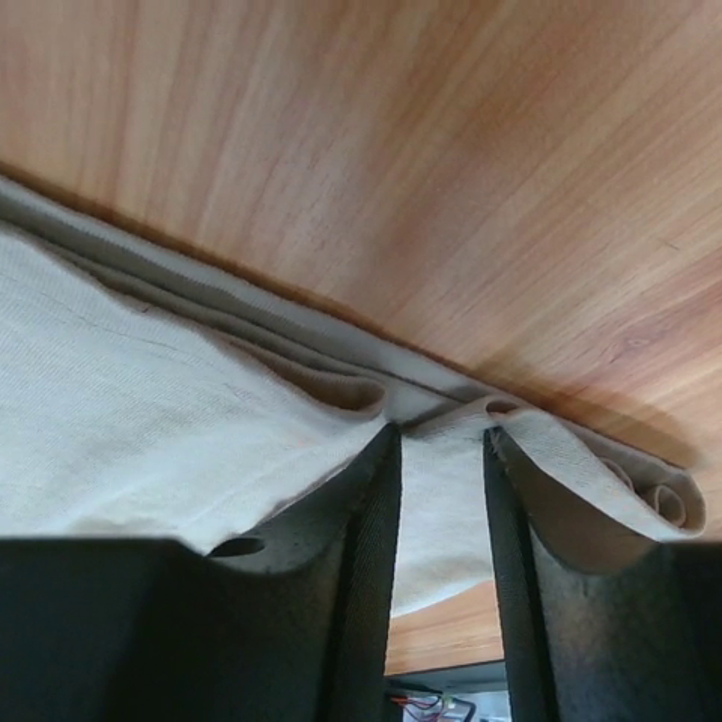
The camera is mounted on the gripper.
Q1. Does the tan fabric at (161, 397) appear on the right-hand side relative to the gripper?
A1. Nope

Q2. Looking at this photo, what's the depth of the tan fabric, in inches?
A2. From where the picture was taken, the tan fabric is about 5.3 inches away.

